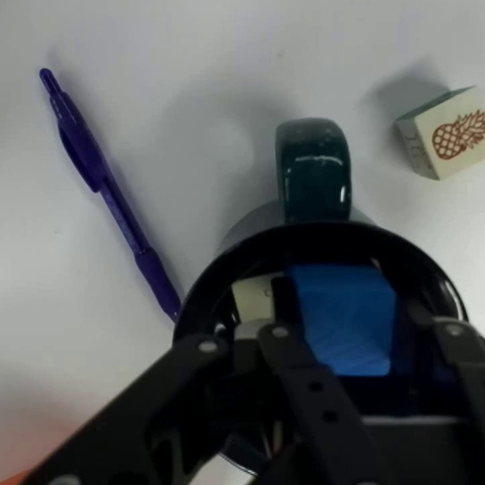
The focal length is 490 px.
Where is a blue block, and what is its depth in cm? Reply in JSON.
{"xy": [344, 302], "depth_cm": 15.1}
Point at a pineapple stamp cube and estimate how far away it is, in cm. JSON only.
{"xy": [453, 134], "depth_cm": 21.4}
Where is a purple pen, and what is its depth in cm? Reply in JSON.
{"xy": [105, 182], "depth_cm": 24.7}
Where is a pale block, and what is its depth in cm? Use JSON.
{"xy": [253, 296], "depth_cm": 17.2}
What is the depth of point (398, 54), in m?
0.23
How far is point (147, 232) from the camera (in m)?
0.26
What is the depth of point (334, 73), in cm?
23.7
